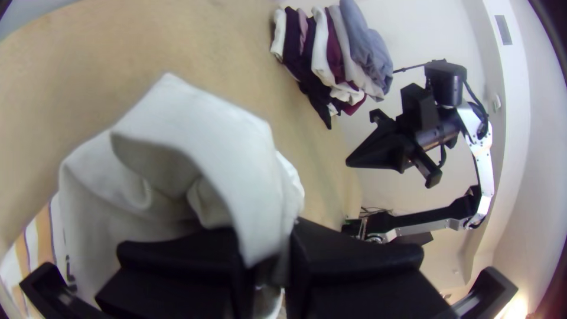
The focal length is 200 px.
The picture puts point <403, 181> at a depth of 1.52 metres.
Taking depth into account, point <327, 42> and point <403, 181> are 1.63 metres apart.
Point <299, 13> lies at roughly 0.39 metres from the camera.
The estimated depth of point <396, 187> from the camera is 1.59 metres.
